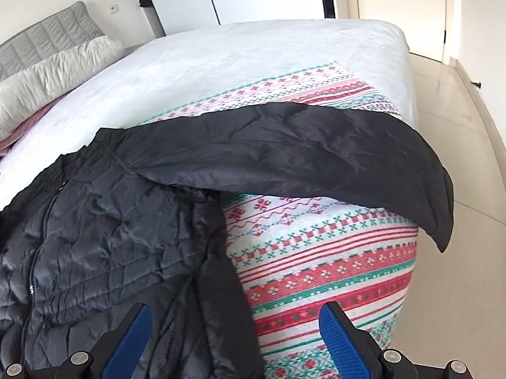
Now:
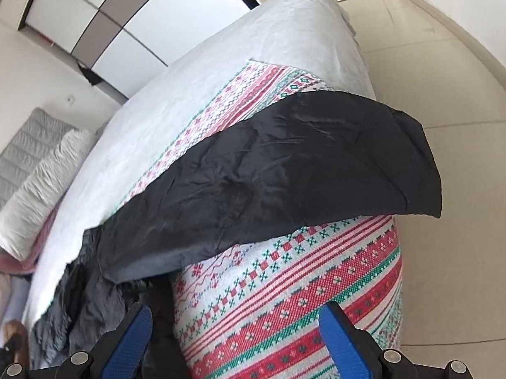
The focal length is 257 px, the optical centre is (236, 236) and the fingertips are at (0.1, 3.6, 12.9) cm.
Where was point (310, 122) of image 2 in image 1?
[395, 140]
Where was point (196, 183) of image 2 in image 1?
[282, 133]
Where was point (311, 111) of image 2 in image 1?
[397, 133]
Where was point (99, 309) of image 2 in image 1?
[119, 205]
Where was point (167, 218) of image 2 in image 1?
[249, 146]
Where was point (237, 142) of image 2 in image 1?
[331, 121]
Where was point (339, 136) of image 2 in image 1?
[412, 160]
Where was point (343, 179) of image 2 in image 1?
[410, 190]
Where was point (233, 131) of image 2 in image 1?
[326, 111]
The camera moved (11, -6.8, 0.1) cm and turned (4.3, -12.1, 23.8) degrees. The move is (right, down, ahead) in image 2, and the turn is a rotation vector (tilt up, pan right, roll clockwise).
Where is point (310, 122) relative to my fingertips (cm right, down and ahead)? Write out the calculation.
Same point in image 1: (395, 140)
Lens distortion: too large to triangulate
Depth by eye ≈ 22.4 cm
Right of the camera ≈ 7.1 cm
Down from the camera ≈ -11.0 cm
Offset = (right, down, depth) - fingertips = (7.1, -11.0, 22.4) - (0.1, 3.6, 12.9) = (7.0, -14.6, 9.5) cm
Would closing now pinch that exact spot? no
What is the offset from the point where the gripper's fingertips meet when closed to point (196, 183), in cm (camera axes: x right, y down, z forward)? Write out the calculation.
Same point in image 1: (282, 133)
Lens distortion: small
Without the rotation = (282, 133) rotated by (-4.3, 12.1, -23.8) degrees = (294, 129)
Shift in x = 294 - 196 = 98 px
Pixels from centre = 294 - 236 = 58 px
Depth = (focal length × move right - pixels from centre × move ahead) / shift = (257 × 11 - 58 × 0.1) / 98 = (2827 - 5.8) / 98 = 2821.2 / 98 = 28.8 cm
Right of the camera ≈ -4.6 cm
Down from the camera ≈ -6.1 cm
Offset = (right, down, depth) - fingertips = (-4.6, -6.1, 28.8) - (0.1, 3.6, 12.9) = (-4.7, -9.7, 15.9) cm
Would closing now pinch that exact spot? no
